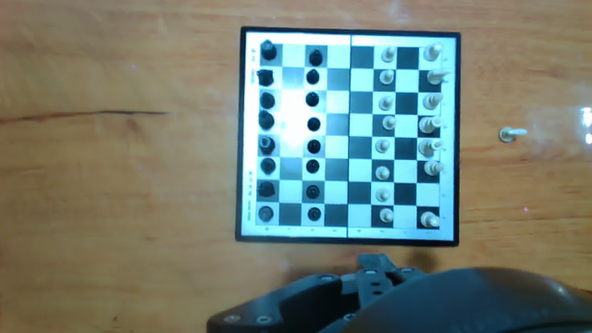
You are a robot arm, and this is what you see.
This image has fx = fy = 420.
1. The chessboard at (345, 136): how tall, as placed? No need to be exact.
The chessboard at (345, 136) stands 3 cm high.
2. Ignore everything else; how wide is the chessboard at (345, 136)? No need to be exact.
Edge to edge, the chessboard at (345, 136) spans 22 cm.
